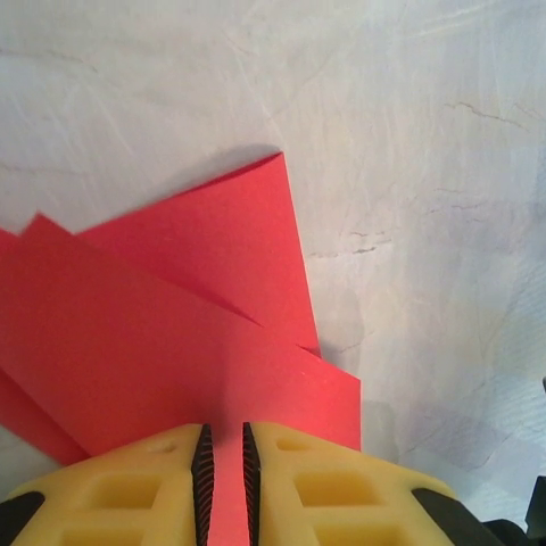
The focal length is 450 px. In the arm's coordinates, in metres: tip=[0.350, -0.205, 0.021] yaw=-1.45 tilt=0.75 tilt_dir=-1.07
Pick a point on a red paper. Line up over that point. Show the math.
Red paper: at (127, 357)
Spot straight below the gripper: (219, 439)
Gap right in the image ≈ -0.021 m
Gap up in the image ≈ 0.024 m
Image right, in the arm's axes = (cos(yaw), sin(yaw)) = (cos(-1.45), sin(-1.45)) = (0.121, -0.993)
Image up, in the arm's axes = (-sin(yaw), cos(yaw)) = (0.993, 0.121)
Move = gap right × image right + gap up × image up = -0.021 × (0.121, -0.993) + 0.024 × (0.993, 0.121) = (0.021, 0.024) m
Goal = tip + move = (0.350, -0.205) + (0.021, 0.024) = (0.371, -0.181) m
Length of the move = √(0.021² + 0.024²) = 0.032 m
Already lined up (within 0.02 m)? 0.032 ≥ 0.02, so no
